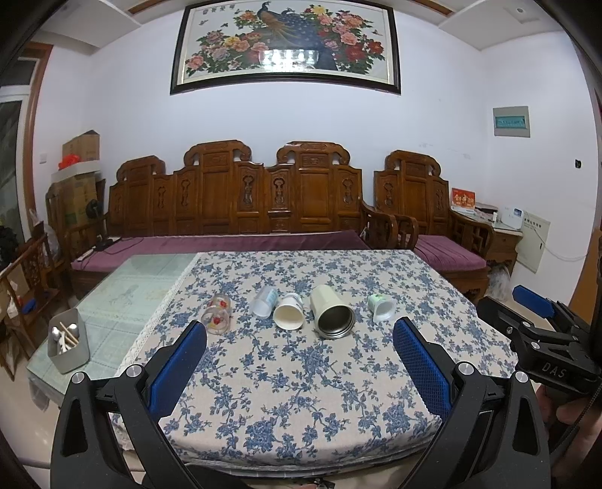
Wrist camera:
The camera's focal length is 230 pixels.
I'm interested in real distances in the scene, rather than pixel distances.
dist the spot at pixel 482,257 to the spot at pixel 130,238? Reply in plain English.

2.62 m or so.

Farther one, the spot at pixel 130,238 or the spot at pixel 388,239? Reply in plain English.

Farther: the spot at pixel 130,238

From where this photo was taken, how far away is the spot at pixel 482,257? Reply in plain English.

About 1.23 m from the camera.

